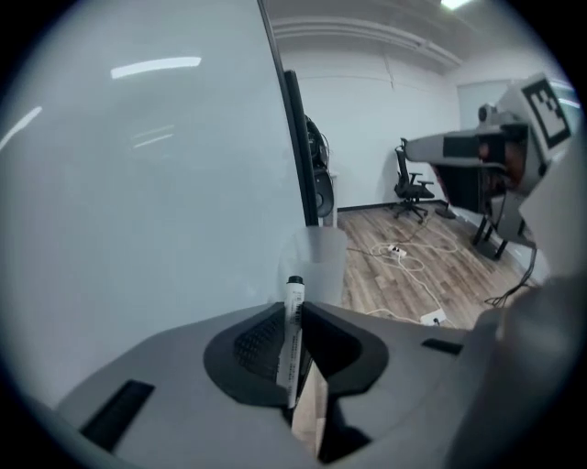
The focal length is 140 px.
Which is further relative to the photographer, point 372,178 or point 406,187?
point 372,178

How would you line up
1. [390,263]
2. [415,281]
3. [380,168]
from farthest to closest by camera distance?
[380,168], [390,263], [415,281]

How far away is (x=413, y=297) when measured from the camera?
92.3 cm

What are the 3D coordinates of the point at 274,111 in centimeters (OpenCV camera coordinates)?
(-2.2, -14.4, 12.9)

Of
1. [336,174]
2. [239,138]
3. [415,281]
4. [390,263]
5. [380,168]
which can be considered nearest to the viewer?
[239,138]

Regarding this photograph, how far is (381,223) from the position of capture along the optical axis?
77.95 inches

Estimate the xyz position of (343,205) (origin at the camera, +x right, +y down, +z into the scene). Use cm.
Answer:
(91.9, -53.4, 245.6)

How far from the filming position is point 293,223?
200 millimetres

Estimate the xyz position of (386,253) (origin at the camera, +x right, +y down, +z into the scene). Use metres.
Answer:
(1.081, 0.222, 1.435)

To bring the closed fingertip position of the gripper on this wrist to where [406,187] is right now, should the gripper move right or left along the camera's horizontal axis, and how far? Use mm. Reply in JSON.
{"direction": "right", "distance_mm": 1780}

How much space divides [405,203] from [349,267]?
187.1 cm

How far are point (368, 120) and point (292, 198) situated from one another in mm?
2585

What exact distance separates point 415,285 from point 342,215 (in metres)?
1.608

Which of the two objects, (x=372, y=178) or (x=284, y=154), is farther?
(x=372, y=178)

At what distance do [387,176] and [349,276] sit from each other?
6.612 feet

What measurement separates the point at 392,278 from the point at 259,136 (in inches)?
59.70

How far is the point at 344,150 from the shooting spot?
196.8 cm

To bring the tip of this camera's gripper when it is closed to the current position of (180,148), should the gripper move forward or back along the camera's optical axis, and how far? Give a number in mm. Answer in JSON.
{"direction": "back", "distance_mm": 56}

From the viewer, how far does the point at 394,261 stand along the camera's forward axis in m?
1.308

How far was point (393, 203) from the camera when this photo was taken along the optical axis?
91.84 inches

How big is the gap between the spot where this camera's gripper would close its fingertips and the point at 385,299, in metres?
1.270

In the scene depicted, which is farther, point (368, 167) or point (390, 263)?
point (368, 167)

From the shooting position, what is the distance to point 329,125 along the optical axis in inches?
70.47

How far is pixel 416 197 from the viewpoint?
1.817 meters

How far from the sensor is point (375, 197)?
231.8 cm

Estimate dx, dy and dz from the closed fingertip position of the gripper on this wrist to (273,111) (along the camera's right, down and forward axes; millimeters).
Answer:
(-31, -196, 18)

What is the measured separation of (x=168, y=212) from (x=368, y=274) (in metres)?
1.505
